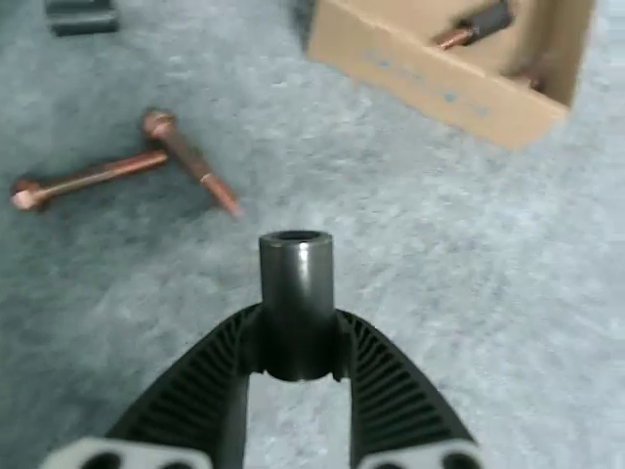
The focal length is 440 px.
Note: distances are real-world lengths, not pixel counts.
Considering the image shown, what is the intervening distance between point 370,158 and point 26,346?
8.14 inches

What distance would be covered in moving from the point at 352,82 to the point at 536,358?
203 millimetres

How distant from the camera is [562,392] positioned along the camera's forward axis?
26.2cm

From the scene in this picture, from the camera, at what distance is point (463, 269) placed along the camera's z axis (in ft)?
0.879

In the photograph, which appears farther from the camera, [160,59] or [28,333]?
[160,59]

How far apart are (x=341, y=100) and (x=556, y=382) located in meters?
0.215

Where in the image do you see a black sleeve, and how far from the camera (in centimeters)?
[295, 278], 10.2 centimeters

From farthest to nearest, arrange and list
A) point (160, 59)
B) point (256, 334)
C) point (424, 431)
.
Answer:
1. point (160, 59)
2. point (256, 334)
3. point (424, 431)

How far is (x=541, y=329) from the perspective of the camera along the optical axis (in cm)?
26.9

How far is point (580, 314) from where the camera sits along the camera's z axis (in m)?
0.278

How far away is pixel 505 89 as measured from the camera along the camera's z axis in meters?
0.244

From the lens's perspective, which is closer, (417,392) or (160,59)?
(417,392)

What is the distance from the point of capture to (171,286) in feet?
0.751

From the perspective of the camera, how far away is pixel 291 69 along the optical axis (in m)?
0.276

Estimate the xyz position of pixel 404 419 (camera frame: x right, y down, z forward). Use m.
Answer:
(0.015, 0.034, 0.082)

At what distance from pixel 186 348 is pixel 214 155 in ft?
0.349

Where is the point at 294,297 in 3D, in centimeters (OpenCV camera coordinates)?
(-0.7, 1.5, 10.3)

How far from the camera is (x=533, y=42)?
32.1cm

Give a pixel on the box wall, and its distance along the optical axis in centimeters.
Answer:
(429, 84), 26.1 centimeters
